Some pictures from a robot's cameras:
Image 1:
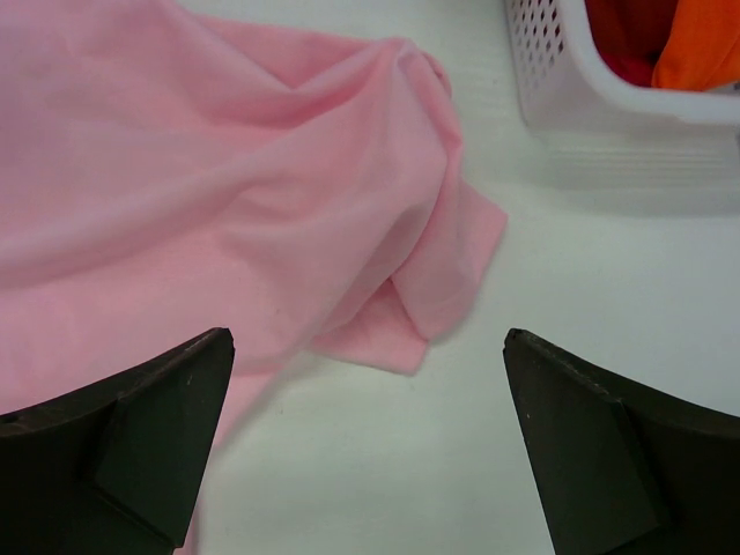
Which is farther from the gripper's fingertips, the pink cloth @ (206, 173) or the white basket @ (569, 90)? white basket
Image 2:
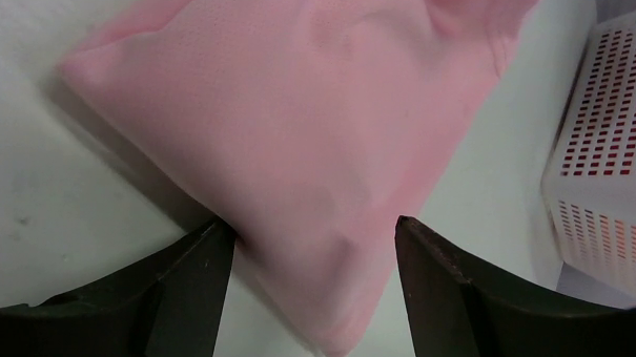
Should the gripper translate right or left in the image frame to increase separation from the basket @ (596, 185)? left
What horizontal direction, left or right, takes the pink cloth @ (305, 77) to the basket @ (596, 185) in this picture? right
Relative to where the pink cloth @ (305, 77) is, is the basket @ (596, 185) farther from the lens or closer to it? farther
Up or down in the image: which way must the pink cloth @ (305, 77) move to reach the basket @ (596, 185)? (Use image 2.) down
